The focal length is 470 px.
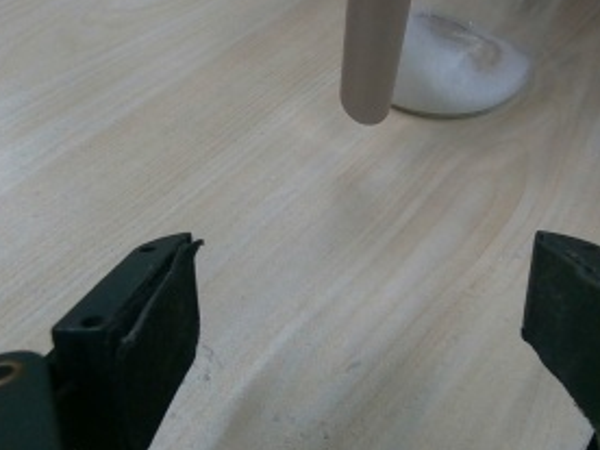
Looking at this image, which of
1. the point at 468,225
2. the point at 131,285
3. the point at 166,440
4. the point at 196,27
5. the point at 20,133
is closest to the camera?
the point at 131,285

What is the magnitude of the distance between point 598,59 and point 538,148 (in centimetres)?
7.0

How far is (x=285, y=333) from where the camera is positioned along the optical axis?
0.14m

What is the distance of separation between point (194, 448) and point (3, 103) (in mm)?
160

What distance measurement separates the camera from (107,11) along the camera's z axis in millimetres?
231

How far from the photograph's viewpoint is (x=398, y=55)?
0.14m

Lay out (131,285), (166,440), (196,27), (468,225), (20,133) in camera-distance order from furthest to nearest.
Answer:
(196,27) > (20,133) > (468,225) > (166,440) > (131,285)

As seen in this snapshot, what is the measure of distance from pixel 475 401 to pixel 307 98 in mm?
128

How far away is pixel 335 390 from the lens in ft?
0.41

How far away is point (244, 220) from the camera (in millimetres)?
158

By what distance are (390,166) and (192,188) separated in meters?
0.07

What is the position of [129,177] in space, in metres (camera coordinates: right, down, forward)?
(-0.060, -0.017, 0.171)

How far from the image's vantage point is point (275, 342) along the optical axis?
0.13m

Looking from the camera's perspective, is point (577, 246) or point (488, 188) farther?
point (488, 188)

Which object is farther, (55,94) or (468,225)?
(55,94)

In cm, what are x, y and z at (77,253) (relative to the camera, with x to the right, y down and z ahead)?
(-7.0, 0.9, 15.3)

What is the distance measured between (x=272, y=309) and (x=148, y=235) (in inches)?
1.94

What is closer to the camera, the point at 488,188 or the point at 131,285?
the point at 131,285

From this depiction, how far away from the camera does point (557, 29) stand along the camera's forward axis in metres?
0.22

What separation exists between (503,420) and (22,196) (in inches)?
6.57

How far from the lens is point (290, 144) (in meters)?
0.18

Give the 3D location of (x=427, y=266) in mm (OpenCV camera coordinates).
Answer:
(40, 13, 146)

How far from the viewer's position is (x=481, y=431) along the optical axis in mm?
118
